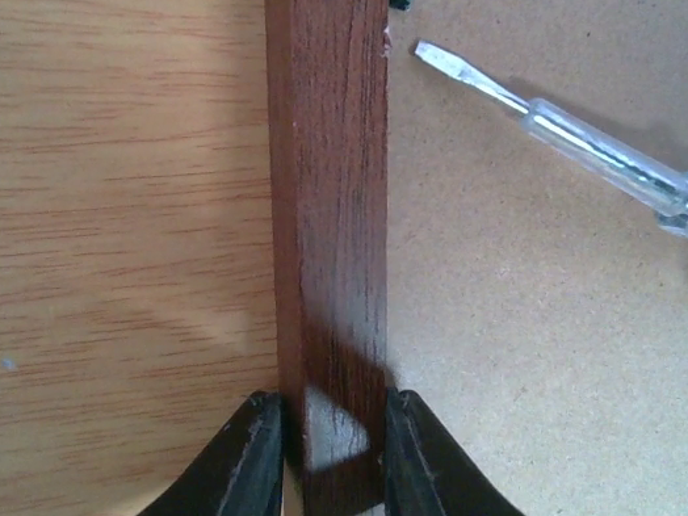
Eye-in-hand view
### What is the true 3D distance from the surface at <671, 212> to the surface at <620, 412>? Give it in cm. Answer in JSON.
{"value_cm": 5.1}

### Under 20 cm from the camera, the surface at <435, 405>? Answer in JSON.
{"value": true}

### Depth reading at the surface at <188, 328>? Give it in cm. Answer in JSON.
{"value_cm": 8.8}

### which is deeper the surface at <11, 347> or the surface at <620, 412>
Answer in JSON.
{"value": "surface at <620, 412>"}

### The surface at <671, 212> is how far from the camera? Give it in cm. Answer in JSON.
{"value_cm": 10.1}

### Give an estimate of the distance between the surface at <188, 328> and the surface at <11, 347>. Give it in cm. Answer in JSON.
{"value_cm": 2.7}

